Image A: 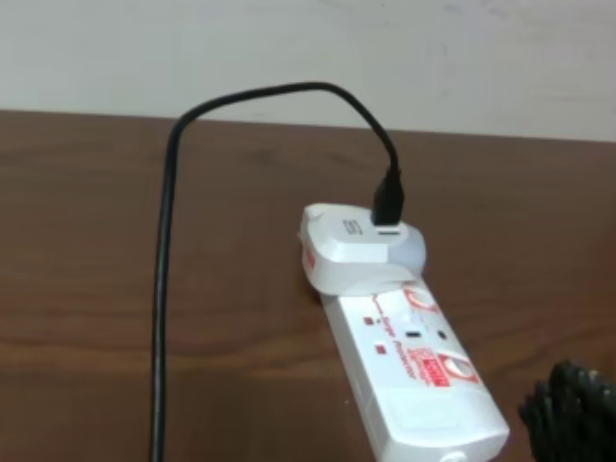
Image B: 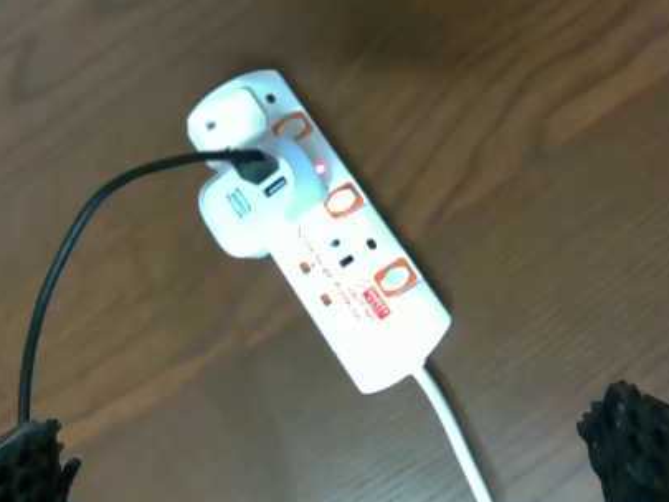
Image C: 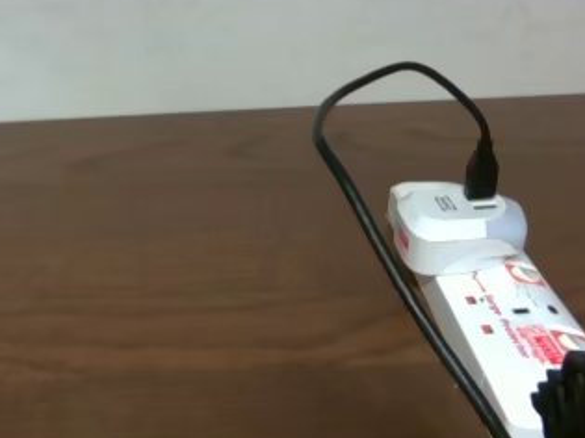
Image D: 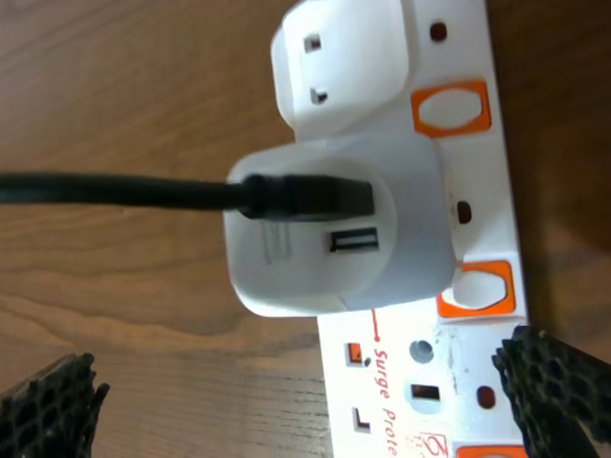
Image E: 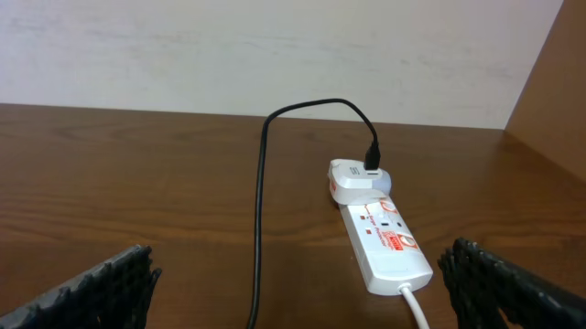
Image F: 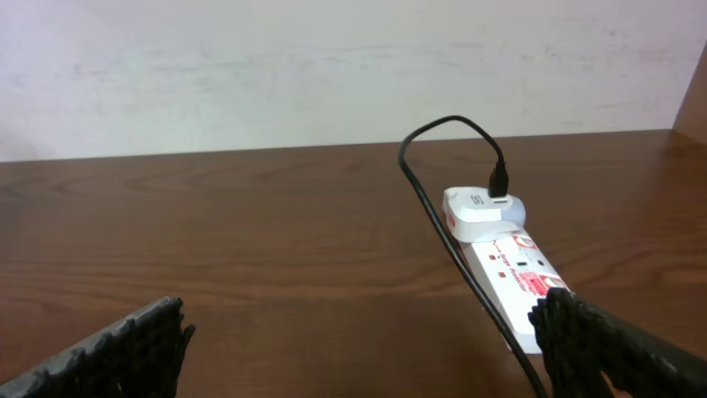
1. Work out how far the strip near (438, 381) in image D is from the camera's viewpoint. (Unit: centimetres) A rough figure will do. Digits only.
13
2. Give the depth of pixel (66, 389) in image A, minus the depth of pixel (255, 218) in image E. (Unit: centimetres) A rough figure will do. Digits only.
-5
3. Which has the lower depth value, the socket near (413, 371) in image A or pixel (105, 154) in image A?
socket near (413, 371) in image A
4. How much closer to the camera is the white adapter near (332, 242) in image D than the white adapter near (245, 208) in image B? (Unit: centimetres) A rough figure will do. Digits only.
18
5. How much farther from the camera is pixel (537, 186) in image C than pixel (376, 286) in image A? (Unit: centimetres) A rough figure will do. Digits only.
13
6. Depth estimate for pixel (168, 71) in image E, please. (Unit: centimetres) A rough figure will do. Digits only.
56
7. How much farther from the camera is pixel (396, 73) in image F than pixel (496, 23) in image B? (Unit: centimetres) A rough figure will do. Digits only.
24
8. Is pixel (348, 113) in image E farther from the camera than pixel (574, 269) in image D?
Yes.
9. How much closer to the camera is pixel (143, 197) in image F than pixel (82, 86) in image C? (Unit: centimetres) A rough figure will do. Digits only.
9
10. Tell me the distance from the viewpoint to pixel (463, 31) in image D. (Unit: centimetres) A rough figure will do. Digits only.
12
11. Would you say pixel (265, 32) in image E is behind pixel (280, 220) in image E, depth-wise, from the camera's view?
Yes.
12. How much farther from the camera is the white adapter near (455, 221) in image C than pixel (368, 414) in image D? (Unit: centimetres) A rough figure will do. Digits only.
20
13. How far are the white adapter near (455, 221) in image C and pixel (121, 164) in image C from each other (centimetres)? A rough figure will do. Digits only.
30
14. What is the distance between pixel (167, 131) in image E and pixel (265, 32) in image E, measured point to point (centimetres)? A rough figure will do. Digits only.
25
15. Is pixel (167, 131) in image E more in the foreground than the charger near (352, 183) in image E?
No.
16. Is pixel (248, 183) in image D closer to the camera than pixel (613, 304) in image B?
Yes.
